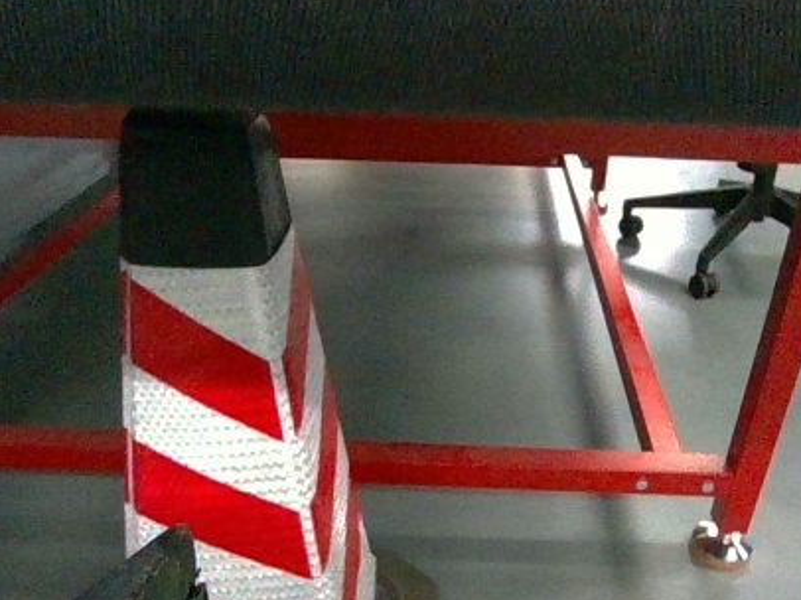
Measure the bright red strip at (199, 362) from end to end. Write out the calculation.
Physical span ~ 11.9 cm
Edge pixels: (129, 320), (277, 408)
Span in pixels = sqrt((277 - 129)**2 + (408 - 320)**2) = 172 px
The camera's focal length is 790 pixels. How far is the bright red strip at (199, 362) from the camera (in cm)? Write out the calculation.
Distance = focal length * physical span / span in pixels = 790 * 11.9 / 172 = 54.7 cm
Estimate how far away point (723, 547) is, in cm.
96.7
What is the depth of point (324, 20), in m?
0.150
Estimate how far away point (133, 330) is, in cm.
55.1
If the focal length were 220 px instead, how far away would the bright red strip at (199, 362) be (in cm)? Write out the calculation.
Distance = focal length * physical span / span in pixels = 220 * 11.9 / 172 = 15.2 cm
